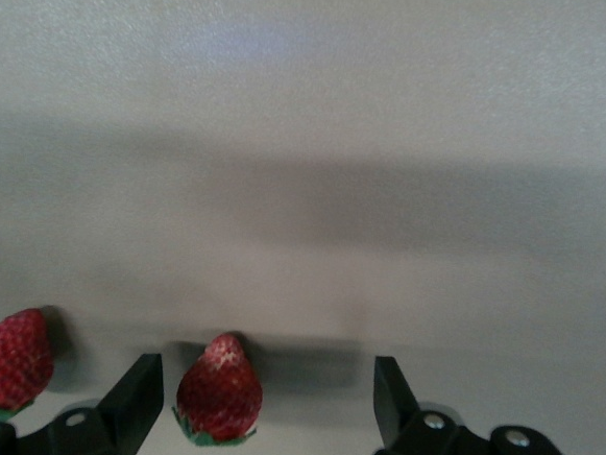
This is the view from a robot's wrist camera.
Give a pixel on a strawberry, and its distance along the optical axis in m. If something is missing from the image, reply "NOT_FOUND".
<220, 392>, 0.141 meters
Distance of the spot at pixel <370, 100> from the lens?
~0.131 meters
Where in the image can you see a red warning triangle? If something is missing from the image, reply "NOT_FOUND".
NOT_FOUND
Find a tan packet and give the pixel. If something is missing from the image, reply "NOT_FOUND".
NOT_FOUND
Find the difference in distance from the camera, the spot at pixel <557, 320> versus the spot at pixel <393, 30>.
~0.028 meters
